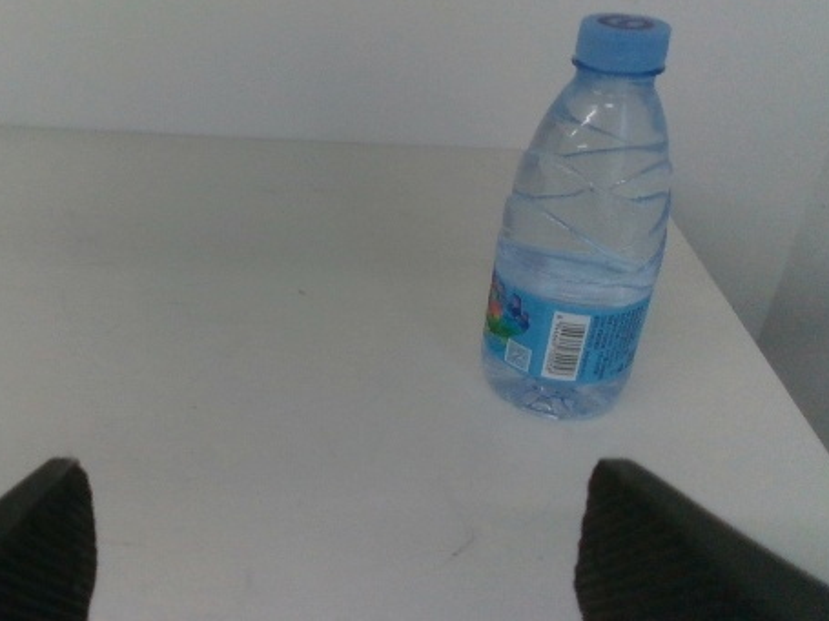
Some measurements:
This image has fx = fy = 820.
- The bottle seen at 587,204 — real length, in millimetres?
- around 166 millimetres
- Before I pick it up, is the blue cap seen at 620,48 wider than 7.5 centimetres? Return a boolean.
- false
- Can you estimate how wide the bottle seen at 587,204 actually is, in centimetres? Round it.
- around 6 centimetres
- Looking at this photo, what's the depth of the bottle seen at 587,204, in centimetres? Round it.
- around 32 centimetres
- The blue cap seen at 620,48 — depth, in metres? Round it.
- around 0.29 metres
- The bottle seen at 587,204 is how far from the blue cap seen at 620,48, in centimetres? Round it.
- around 6 centimetres
